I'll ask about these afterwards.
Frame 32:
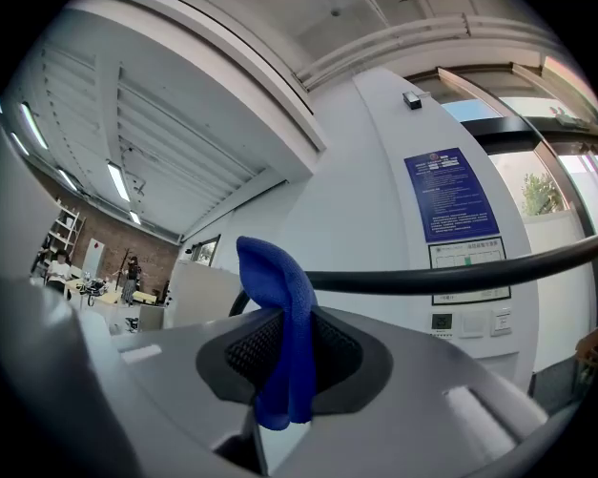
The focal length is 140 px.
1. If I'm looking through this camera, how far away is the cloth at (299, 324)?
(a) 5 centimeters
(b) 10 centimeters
b
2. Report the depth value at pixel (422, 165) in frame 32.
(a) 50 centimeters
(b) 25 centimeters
a
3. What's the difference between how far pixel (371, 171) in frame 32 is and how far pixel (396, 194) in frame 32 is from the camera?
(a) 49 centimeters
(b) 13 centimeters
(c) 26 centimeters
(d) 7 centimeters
b
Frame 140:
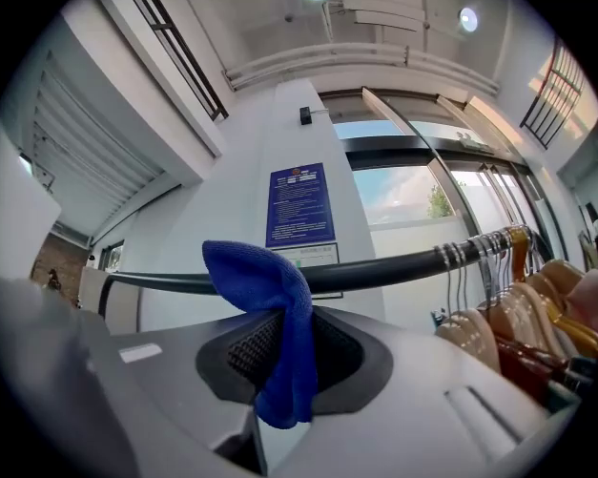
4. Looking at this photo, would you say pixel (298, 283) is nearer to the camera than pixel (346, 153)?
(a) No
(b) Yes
b
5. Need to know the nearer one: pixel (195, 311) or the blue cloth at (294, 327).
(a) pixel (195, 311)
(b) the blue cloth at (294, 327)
b
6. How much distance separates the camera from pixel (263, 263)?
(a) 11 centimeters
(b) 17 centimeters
a
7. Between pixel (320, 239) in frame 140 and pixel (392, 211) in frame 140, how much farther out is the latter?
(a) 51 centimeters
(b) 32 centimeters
b
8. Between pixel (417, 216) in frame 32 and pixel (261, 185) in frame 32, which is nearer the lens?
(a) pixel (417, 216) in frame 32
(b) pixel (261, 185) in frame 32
a
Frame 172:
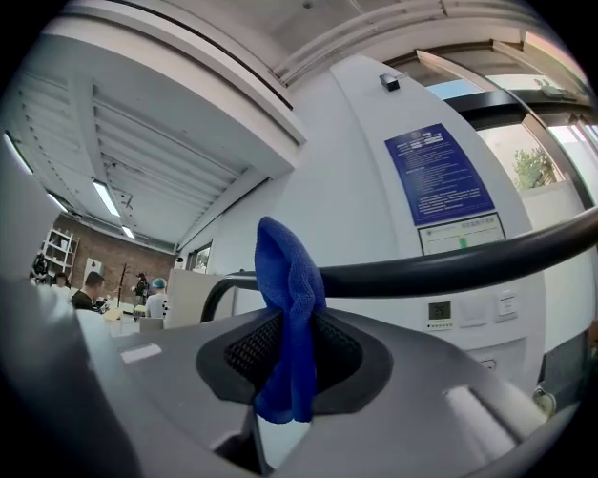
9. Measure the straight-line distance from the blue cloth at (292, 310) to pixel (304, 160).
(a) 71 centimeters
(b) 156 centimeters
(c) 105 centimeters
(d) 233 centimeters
c
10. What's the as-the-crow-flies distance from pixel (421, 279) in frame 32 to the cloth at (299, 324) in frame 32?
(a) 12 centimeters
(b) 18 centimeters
a
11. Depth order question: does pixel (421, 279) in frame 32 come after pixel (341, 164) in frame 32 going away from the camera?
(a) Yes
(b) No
b
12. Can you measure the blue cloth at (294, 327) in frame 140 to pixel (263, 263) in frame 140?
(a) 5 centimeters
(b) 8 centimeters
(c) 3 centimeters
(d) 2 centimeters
a
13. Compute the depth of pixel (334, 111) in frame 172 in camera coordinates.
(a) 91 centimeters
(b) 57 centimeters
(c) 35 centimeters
a
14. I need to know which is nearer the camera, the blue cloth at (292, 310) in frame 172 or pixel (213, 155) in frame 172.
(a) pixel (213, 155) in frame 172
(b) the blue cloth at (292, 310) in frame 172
b
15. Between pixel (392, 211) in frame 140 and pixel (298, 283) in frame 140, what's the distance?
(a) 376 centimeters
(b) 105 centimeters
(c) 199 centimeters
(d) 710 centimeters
b
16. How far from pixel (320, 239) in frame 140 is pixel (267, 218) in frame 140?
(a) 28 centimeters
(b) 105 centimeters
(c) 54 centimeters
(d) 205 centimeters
a
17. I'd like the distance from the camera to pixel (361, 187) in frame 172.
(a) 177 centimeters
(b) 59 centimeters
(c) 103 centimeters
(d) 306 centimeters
b
